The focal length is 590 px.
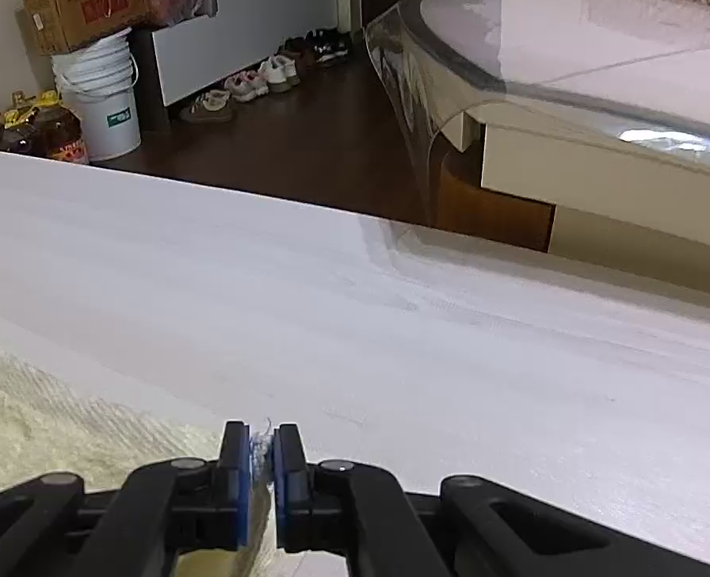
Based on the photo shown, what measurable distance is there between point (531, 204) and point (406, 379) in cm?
15.3

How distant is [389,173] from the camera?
192.3 centimetres

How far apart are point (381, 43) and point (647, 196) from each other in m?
0.273

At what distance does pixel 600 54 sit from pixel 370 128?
1928 mm

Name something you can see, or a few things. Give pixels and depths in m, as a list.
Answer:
- white bucket (105, 105): 1.902 m
- cardboard box (84, 6): 1.707 m

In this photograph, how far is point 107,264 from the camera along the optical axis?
1.064 feet

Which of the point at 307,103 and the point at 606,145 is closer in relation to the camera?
the point at 606,145

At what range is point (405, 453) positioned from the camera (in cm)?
21.6

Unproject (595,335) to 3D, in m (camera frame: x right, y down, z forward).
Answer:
(0.118, 0.022, 0.270)

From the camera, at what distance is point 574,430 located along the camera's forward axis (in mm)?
223

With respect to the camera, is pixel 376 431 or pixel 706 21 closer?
pixel 376 431

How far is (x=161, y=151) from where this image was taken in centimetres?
206.5

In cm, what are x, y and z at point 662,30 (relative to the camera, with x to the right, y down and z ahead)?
(31.3, -24.9, 48.3)

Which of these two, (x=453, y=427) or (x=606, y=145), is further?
(x=606, y=145)

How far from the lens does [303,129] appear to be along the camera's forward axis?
221.9 centimetres

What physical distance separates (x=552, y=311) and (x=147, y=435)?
0.199m

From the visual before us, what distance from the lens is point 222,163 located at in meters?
1.988

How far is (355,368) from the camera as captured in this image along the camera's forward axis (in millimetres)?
254
